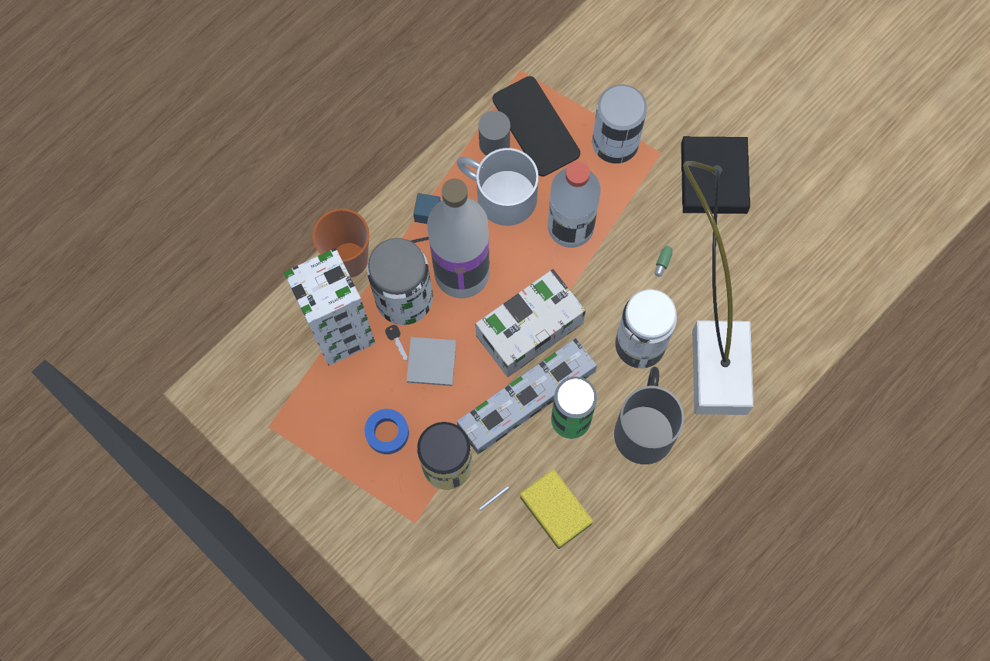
closest between the spot at pixel x=585, y=642 and the sponge at x=556, y=508: sponge at x=556, y=508
the bottle at x=459, y=242 camera distance (meters): 1.7
the spot at pixel x=427, y=354 vs the spot at pixel x=197, y=266 farther: spot at pixel x=197, y=266
larger camera distance the cup at x=343, y=238 or the spot at pixel x=782, y=430: spot at pixel x=782, y=430
distance camera to the jar at x=646, y=328 (meters): 1.8
the sponge at x=556, y=508–the cup at x=343, y=238 distance (meters): 0.5
the spot at pixel x=370, y=189 depth (from camera) (meters): 2.8
distance camera to the spot at pixel x=55, y=488 (meters): 2.6
